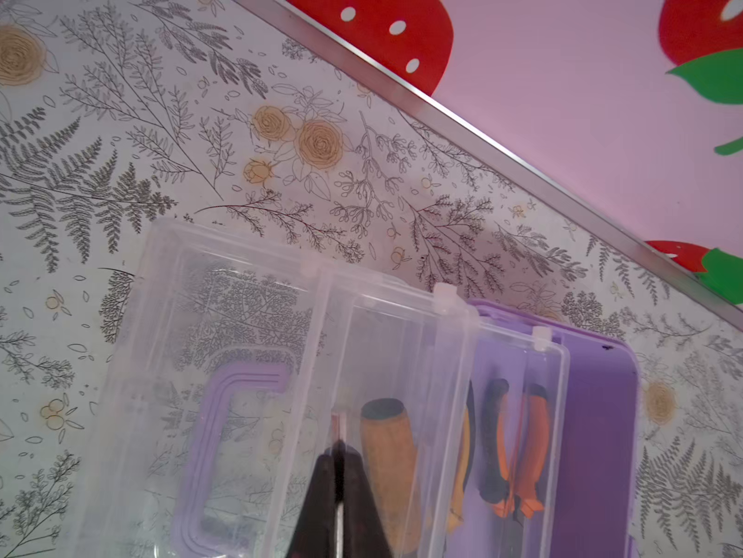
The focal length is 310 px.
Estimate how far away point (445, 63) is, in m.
0.27
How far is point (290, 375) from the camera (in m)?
0.24
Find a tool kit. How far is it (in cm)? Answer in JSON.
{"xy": [267, 367], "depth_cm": 23.4}
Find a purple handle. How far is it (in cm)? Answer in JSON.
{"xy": [239, 376], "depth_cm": 22.9}
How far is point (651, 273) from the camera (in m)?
0.33
